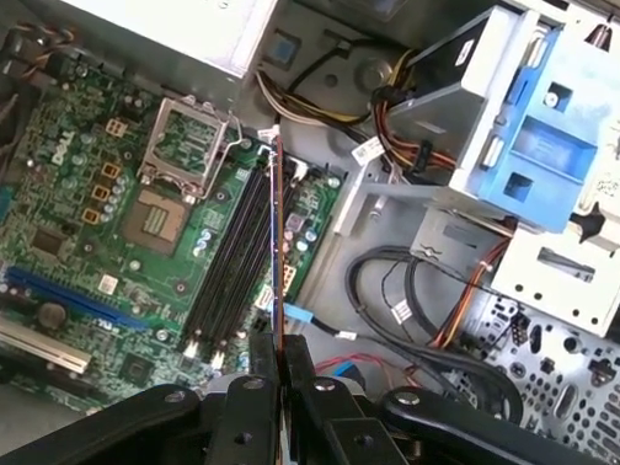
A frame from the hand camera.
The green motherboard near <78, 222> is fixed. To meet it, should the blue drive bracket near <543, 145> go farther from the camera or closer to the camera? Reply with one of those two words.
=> farther
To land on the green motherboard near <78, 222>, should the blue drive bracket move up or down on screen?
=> down
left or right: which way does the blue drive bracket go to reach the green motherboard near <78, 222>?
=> left
